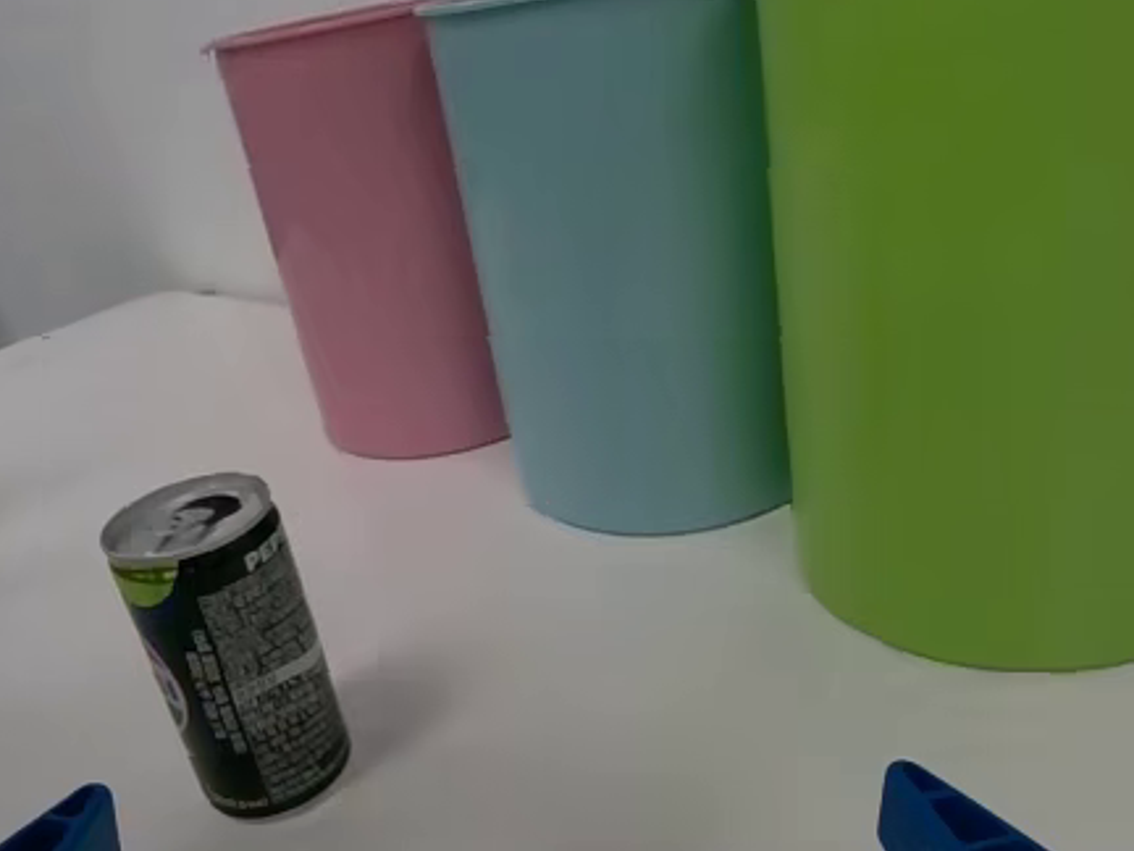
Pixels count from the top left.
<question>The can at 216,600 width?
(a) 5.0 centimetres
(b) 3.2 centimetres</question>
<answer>(a) 5.0 centimetres</answer>
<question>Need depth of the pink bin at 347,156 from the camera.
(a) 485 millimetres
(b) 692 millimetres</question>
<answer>(a) 485 millimetres</answer>
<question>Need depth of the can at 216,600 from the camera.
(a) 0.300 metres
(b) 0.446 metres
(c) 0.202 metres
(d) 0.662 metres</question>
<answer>(a) 0.300 metres</answer>
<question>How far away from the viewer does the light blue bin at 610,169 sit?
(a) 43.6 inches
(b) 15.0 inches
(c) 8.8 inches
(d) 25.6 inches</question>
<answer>(b) 15.0 inches</answer>
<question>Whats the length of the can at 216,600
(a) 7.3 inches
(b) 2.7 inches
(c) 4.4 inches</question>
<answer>(c) 4.4 inches</answer>
